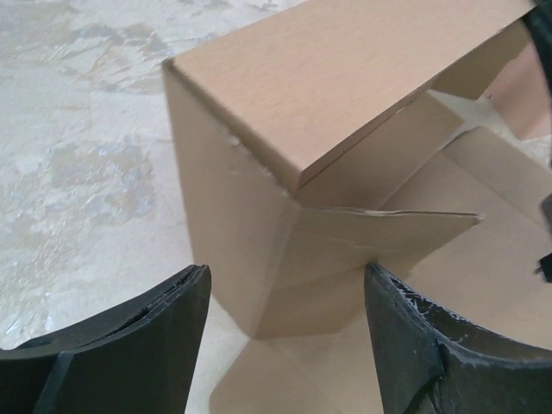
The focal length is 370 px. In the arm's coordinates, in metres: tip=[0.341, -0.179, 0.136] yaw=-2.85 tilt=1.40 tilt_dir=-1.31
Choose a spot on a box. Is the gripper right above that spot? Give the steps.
Box: pixel (310, 122)
Spot straight below the gripper: (285, 273)
Error right in the picture ~ -0.002 m
Error up in the picture ~ 0.022 m
Picture right, in the arm's axes = (cos(yaw), sin(yaw)) = (cos(-2.85), sin(-2.85)) = (-0.958, -0.287)
Picture up, in the arm's axes = (-sin(yaw), cos(yaw)) = (0.287, -0.958)
Move = error right * picture right + error up * picture up = -0.002 * (-0.958, -0.287) + 0.022 * (0.287, -0.958) = (0.008, -0.021) m
Goal = tip + move = (0.341, -0.179) + (0.008, -0.021) = (0.349, -0.200) m
Length of the move = sqrt(0.008**2 + (-0.021)**2) = 0.022 m
Lined up (within 0.02 m)? 0.022 >= 0.02, so no
